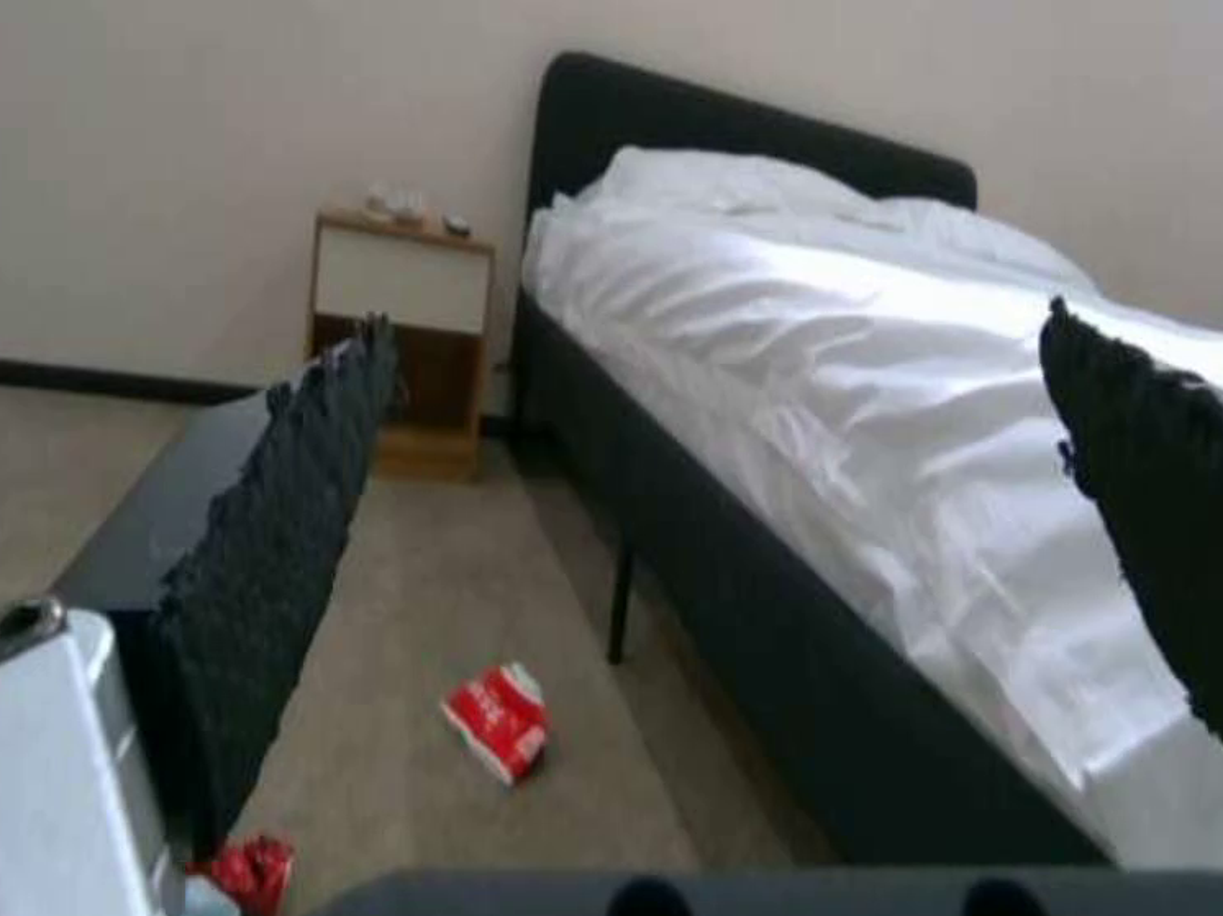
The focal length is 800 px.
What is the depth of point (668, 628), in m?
1.47
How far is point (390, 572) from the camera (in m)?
1.45
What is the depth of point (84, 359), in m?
1.90
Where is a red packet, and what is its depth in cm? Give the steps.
Position in the image: (495, 713)
Edge pixels: (476, 681), (537, 760)
Size in pixels = √((537 - 476)² + (760 - 681)²) = 100 px
Physical size ≈ 13.9 cm
Distance from the camera = focal length × physical size / size in pixels = 800 × 13.9 / 100 = 111.2 cm
